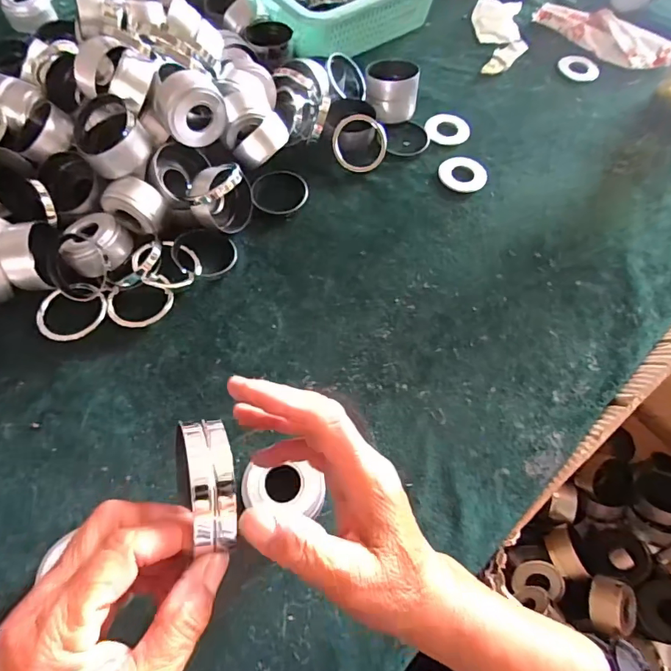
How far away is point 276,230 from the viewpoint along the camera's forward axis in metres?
0.524

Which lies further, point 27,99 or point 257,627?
point 27,99

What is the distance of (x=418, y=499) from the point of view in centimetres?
38.9

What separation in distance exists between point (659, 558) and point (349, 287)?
1.744 ft

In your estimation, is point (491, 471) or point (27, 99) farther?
point (27, 99)

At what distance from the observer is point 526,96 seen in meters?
0.624

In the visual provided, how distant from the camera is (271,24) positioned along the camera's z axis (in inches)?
24.38

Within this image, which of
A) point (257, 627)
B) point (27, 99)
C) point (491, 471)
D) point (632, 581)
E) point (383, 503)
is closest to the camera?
point (383, 503)

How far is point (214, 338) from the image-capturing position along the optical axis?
0.457 metres

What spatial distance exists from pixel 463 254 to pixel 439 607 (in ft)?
1.257

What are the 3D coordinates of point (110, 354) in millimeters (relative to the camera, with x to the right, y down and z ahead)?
(-227, 19, 448)

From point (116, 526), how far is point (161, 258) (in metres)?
0.333

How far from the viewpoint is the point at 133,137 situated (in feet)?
1.472

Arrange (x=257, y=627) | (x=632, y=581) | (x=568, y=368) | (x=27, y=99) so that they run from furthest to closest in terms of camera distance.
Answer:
(x=632, y=581) → (x=27, y=99) → (x=568, y=368) → (x=257, y=627)

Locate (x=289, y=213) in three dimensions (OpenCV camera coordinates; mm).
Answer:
(-55, -146, 533)

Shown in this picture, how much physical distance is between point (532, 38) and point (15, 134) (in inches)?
28.99

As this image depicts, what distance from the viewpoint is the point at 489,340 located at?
46.3 cm

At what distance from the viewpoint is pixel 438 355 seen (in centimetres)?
45.2

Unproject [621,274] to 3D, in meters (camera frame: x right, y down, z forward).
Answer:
(0.317, -0.068, 0.494)

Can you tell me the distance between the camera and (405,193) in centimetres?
55.0

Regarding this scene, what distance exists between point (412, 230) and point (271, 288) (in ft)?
0.597

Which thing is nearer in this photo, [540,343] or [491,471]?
[491,471]

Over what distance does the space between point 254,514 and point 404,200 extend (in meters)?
0.443
